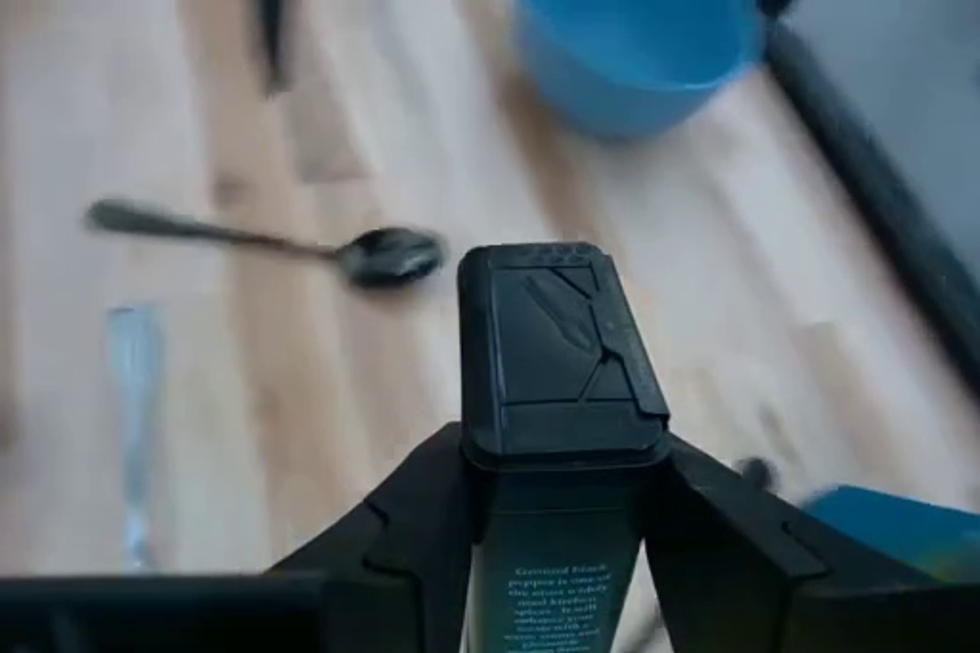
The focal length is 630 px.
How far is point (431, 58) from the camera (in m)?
0.402
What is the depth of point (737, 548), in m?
0.068
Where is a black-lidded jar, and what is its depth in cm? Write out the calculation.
Pixel: (563, 399)
Edges: (472, 468), (658, 464)
Size in pixels = sqrt((658 - 472)**2 + (468 - 464)**2) = 186 px
Real size ~ 2.6 cm
Depth = focal length * real size / size in pixels = 630 * 2.6 / 186 = 8.8 cm
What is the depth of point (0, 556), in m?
0.231
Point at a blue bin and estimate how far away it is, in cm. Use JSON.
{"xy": [626, 58], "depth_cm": 42.6}
